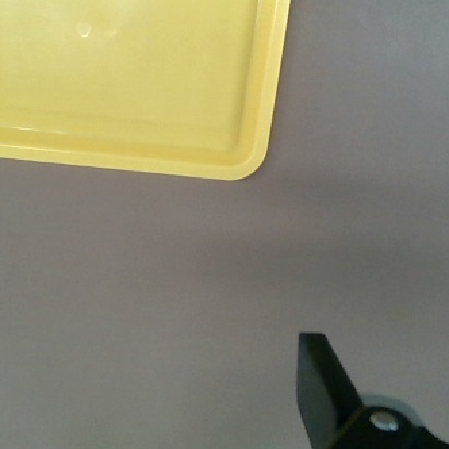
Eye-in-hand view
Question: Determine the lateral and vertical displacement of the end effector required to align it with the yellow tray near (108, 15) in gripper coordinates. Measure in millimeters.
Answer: 59 millimetres left, 154 millimetres up

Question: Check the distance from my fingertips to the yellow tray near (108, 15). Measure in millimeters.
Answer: Around 409 millimetres

